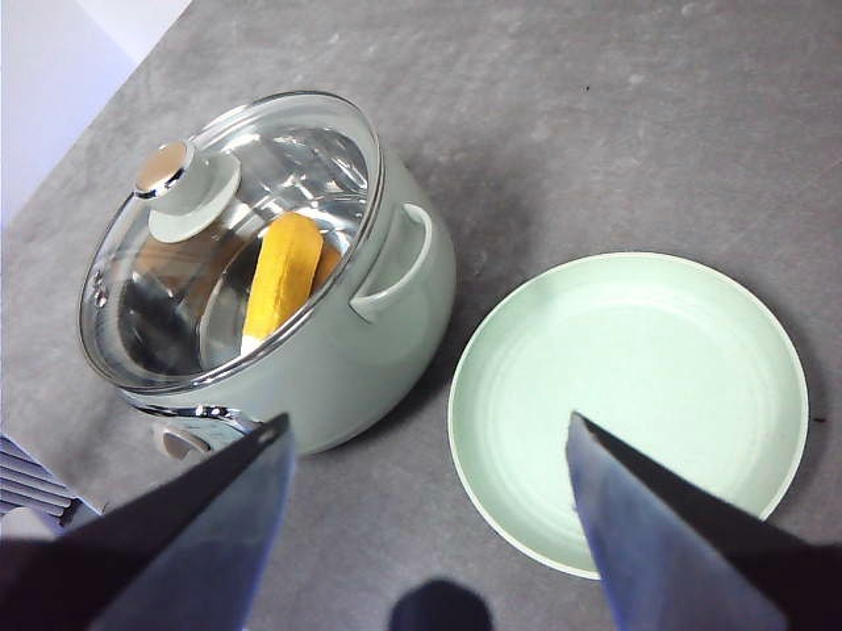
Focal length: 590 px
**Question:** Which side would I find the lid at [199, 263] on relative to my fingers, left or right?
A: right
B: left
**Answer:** B

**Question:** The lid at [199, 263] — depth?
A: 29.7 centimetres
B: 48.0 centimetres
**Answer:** B

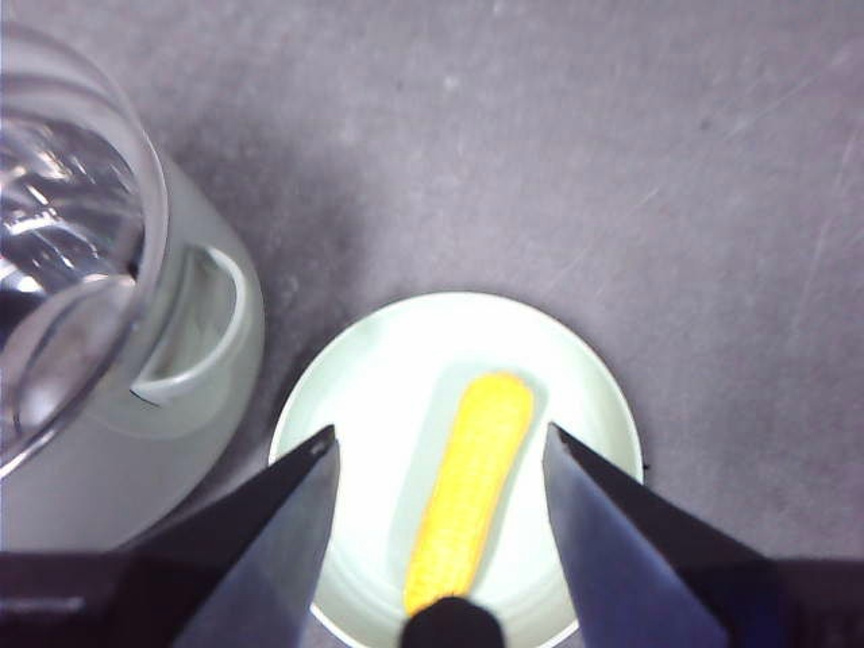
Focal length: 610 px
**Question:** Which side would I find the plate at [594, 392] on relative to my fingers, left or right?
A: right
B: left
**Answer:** A

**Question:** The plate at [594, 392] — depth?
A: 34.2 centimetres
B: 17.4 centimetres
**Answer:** A

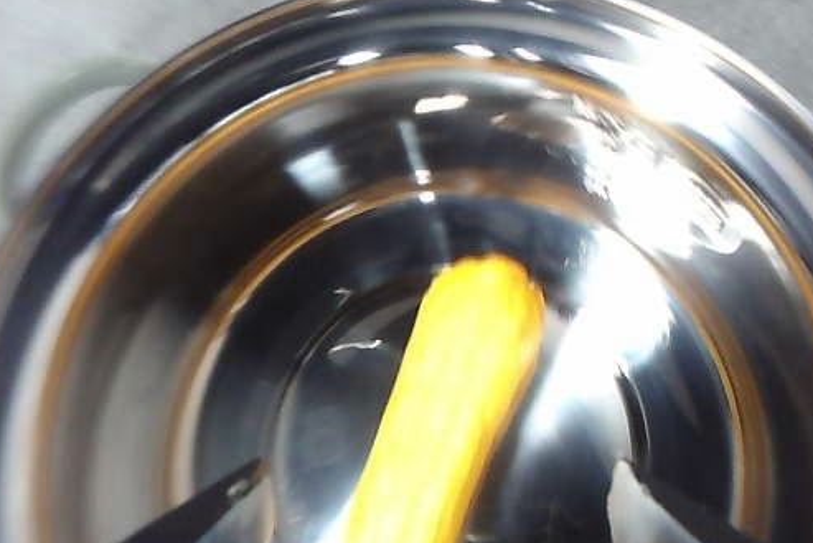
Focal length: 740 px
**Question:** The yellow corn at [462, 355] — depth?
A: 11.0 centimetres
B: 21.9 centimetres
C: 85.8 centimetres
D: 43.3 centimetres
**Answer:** B

